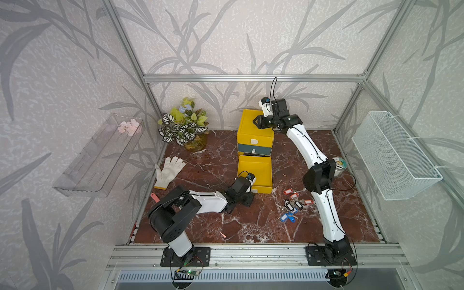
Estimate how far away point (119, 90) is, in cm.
81.0
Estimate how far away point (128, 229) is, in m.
0.86
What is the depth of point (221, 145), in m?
1.15
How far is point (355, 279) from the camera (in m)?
0.70
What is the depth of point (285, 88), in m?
1.04
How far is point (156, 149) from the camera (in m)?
1.15
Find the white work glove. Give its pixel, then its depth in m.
(172, 166), 1.034 m
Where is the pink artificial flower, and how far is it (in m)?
(130, 127), 0.783 m
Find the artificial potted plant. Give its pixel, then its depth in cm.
(186, 125), 88.1 cm
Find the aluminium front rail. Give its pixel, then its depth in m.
(369, 257), 0.764 m
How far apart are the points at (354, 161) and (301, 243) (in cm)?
62.0
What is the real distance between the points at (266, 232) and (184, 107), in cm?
76.6
